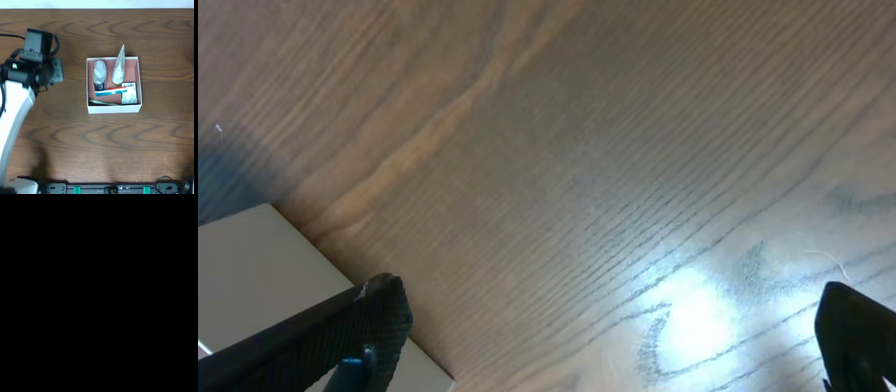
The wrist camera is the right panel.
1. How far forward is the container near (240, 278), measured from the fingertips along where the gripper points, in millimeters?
Roughly 128 mm.
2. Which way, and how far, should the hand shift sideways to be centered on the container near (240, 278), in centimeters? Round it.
Should be 22 cm left.
